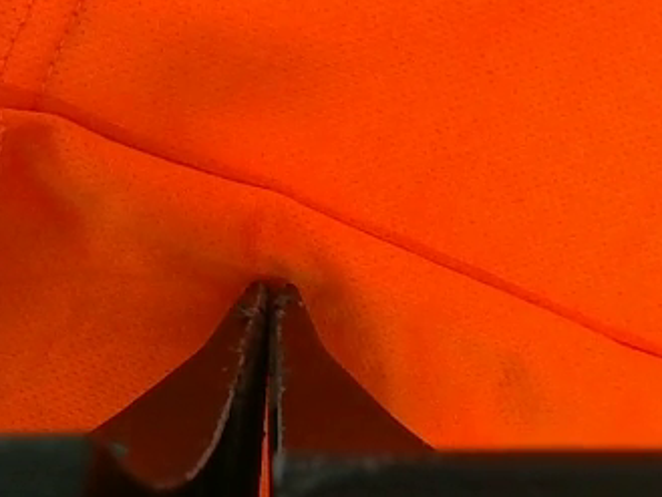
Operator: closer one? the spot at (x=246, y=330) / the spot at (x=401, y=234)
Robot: That's the spot at (x=246, y=330).
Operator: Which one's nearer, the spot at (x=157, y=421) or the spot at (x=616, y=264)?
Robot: Going with the spot at (x=157, y=421).
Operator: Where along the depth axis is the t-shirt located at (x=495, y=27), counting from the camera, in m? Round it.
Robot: The camera is 0.14 m from the t-shirt located at (x=495, y=27).
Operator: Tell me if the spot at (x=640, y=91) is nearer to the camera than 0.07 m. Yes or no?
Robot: No.
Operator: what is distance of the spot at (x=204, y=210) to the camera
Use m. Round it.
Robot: Maybe 0.14 m.
